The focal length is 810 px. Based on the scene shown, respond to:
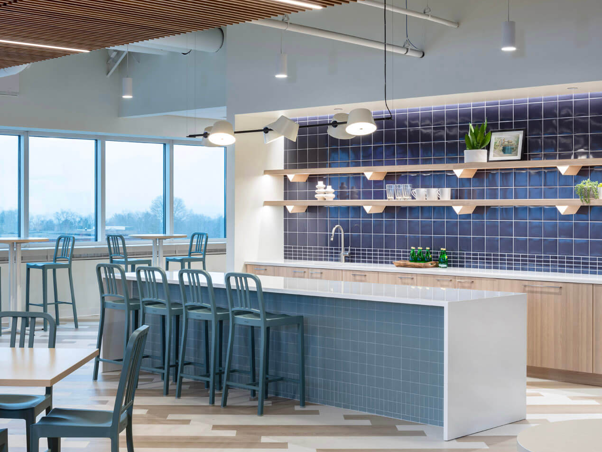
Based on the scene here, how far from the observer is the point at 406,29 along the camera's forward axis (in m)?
7.76

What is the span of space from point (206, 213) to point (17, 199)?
3.34m

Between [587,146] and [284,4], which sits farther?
[587,146]

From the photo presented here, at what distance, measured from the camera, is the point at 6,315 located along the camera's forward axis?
14.9 feet

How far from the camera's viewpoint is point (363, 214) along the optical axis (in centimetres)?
918

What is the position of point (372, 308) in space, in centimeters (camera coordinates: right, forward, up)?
(50, 574, -57)

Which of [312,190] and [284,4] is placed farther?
[312,190]

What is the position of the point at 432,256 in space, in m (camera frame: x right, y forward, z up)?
(1.36, 8.52, -0.31)

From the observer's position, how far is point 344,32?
27.2ft

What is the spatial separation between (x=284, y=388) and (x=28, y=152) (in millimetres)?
6449

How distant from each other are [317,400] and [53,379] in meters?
2.86

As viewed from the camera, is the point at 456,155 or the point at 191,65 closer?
the point at 456,155

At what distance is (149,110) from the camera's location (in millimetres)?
11557

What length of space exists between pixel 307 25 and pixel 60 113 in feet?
14.3

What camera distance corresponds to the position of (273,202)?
955 cm

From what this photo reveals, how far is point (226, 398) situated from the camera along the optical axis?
6141 mm

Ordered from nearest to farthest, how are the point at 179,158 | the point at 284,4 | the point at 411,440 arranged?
the point at 284,4, the point at 411,440, the point at 179,158

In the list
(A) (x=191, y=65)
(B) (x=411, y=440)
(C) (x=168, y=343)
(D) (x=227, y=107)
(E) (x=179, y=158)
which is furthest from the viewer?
(E) (x=179, y=158)

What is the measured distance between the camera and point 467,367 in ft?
17.4

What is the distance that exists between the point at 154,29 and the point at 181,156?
8.18 metres

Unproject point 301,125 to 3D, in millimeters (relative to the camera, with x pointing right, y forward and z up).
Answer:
(-1, 8810, 1095)

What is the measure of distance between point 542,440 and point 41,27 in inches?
147

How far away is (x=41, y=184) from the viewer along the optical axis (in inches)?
447
